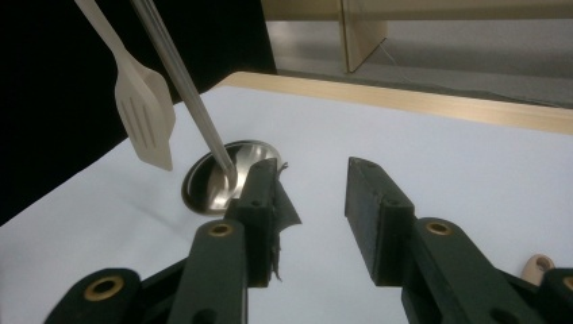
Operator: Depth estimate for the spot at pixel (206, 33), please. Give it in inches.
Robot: Its depth is about 48.4 in.
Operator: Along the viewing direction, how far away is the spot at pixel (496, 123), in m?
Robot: Roughly 0.406 m from the viewpoint.
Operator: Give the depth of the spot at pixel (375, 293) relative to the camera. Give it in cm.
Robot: Close to 26.0 cm.
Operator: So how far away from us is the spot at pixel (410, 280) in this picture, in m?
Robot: The depth is 0.071 m.
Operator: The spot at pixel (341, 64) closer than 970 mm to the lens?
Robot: no
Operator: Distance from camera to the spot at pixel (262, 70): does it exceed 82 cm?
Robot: yes
